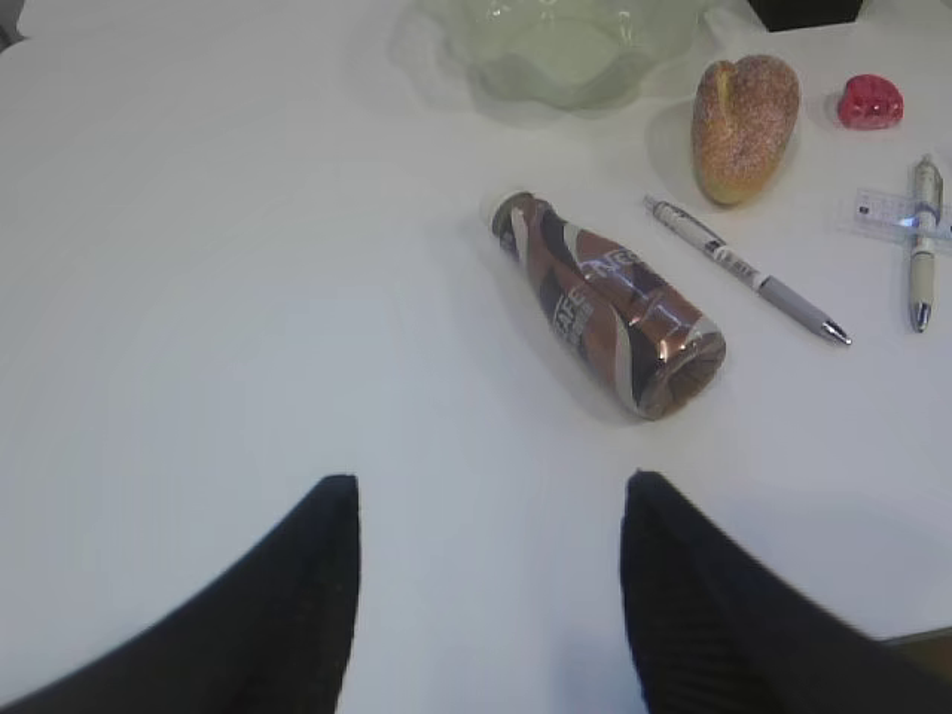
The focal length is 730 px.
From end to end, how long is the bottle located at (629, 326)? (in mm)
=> My estimate is 153 millimetres.
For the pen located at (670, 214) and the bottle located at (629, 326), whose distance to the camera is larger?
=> My answer is the pen.
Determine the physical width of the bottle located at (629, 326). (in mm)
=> About 56 millimetres across.
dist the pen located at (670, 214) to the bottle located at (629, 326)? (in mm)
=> They're about 136 millimetres apart.
